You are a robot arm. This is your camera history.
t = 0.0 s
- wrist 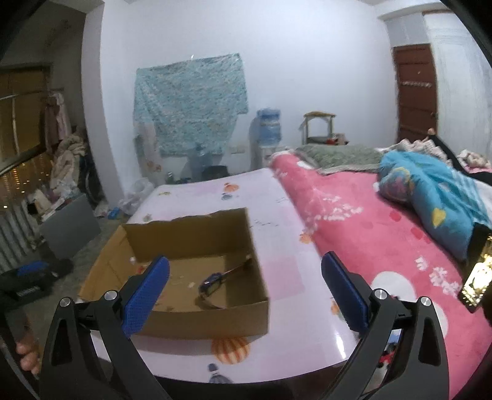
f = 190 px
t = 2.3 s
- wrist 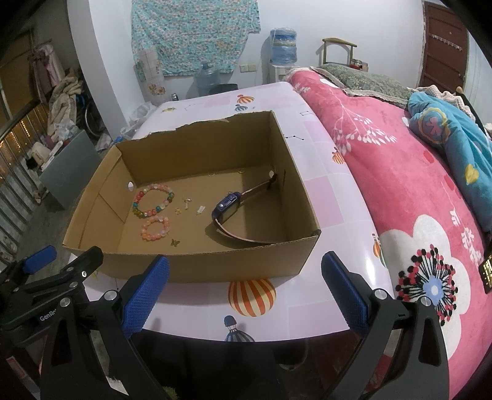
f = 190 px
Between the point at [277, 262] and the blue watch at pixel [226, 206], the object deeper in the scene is the blue watch at pixel [226, 206].
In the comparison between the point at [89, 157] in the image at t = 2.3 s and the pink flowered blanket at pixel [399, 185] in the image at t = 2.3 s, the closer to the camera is the pink flowered blanket at pixel [399, 185] in the image at t = 2.3 s.
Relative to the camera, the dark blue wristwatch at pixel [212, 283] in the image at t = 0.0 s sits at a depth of 312 mm.
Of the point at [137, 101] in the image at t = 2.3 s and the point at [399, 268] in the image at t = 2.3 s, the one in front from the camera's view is the point at [399, 268] in the image at t = 2.3 s.
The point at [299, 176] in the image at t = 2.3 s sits 172 mm from the camera.
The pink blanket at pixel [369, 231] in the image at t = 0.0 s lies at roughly 380 mm from the camera.
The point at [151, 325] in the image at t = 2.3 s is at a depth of 198 mm.
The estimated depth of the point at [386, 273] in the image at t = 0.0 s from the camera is 264 mm.
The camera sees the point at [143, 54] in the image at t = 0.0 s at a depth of 1451 mm.
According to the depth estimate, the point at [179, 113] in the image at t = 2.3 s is 584 mm from the camera.
